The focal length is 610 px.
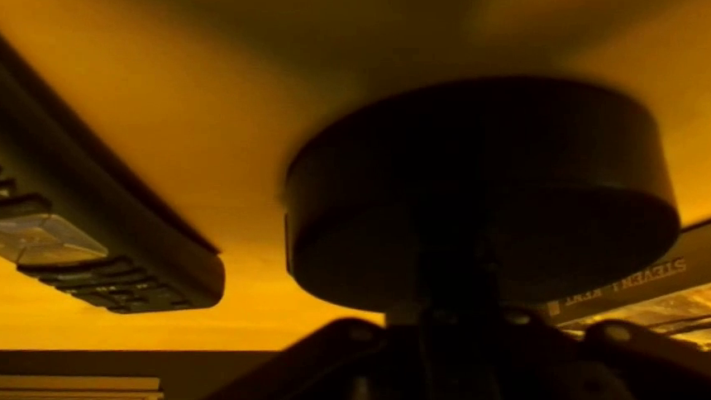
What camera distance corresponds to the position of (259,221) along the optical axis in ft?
0.744

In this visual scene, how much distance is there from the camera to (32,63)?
138mm

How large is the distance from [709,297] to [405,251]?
0.503ft

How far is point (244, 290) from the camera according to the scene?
1.006ft

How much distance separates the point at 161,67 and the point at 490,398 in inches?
4.04

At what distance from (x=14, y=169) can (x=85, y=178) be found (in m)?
0.026

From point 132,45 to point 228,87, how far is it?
25mm

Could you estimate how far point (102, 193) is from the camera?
168 millimetres

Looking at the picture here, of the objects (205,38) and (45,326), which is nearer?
(205,38)

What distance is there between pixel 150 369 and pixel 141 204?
209.7cm

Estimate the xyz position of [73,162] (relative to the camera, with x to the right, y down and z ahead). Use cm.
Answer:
(-7.2, -1.0, 15.3)

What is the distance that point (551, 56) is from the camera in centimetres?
14.6

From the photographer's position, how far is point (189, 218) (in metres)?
0.221

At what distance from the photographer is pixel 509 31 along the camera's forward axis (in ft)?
0.450

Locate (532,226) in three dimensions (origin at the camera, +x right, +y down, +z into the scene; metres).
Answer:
(0.046, 0.007, 0.159)

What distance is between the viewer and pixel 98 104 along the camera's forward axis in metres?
0.154

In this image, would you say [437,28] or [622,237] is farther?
[622,237]

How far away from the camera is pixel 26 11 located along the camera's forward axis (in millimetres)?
124

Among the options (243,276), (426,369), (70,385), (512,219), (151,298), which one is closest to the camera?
(426,369)

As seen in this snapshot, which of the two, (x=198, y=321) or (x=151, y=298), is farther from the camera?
(x=198, y=321)

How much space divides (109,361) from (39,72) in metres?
2.221

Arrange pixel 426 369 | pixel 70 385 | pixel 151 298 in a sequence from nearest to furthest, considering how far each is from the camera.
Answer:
pixel 426 369 → pixel 151 298 → pixel 70 385

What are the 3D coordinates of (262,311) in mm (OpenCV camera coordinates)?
(-55, 66, 350)
